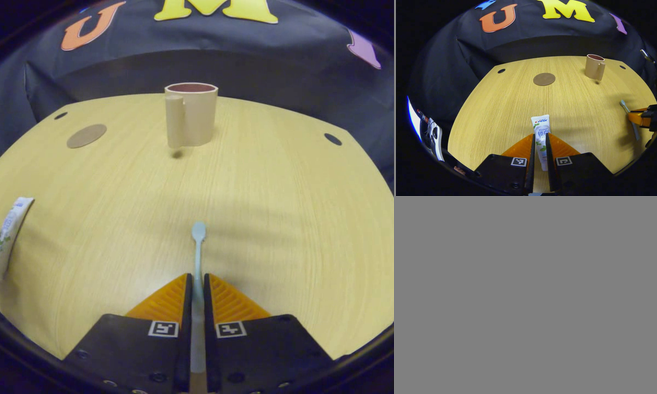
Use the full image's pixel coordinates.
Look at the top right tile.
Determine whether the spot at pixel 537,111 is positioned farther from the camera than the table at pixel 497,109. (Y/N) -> N.
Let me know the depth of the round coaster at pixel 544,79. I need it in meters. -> Around 0.347 m.
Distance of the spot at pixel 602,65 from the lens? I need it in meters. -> Roughly 0.194 m from the viewpoint.
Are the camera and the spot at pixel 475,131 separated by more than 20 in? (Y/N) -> N.
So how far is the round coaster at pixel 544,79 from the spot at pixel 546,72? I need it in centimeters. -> Close to 6.4 cm.
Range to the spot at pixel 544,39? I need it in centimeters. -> I'd say 44.1 cm.
